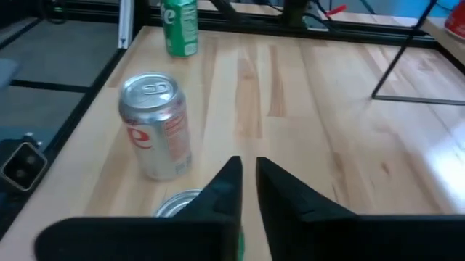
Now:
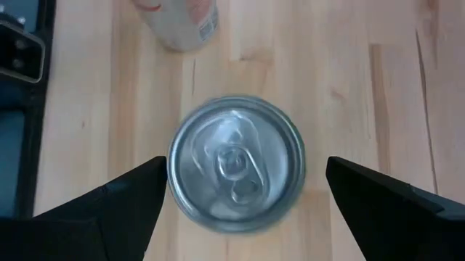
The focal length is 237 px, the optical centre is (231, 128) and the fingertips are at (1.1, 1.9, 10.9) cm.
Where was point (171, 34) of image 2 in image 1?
[153, 166]
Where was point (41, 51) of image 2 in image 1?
[42, 167]
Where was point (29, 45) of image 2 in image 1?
[36, 161]
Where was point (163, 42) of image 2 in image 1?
[145, 172]
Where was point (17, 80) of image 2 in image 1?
[12, 186]
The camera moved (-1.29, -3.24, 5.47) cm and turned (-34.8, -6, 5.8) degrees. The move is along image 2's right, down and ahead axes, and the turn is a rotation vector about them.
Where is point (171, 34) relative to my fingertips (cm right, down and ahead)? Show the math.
In image 1: (153, 166)
Lens distortion: small, but the point shifts too little to triangulate reliably
Estimated depth ≈ 19.8 cm
Right of the camera = (x − centre x) × depth ÷ focal length = (171 − 231) × 19.8 ÷ 237 = -5.0 cm
Down from the camera = (y − centre y) × depth ÷ focal length = (34 − 128) × 19.8 ÷ 237 = -7.9 cm
Offset = (right, down, depth) − fingertips = (-5.0, -7.9, 19.8) − (1.1, 1.9, 10.9) = (-6.1, -9.8, 8.9) cm
Is that point where the fingertips would close? no
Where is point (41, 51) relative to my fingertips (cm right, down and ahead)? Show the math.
In image 1: (42, 167)
Lens distortion: small
Corrected for the turn = (42, 167) rotated by (34.8, 6, -5.8) degrees = (67, 37)
Disparity in x = 67 − 41 = 26 px
Pixels from centre = 67 − 231 = -164 px
Depth = (focal length × move right − pixels from centre × move ahead) ÷ disparity = (237 × (-1.29) − (-164) × 5.47) ÷ 26 = (-305.73 − (-897.08)) ÷ 26 = 591.35 ÷ 26 = 22.7 cm
Right of the camera ≈ -18.4 cm
Down from the camera ≈ -7.5 cm
Offset = (right, down, depth) − fingertips = (-18.4, -7.5, 22.7) − (1.1, 1.9, 10.9) = (-19.5, -9.4, 11.8) cm
Is that point where the fingertips would close? no
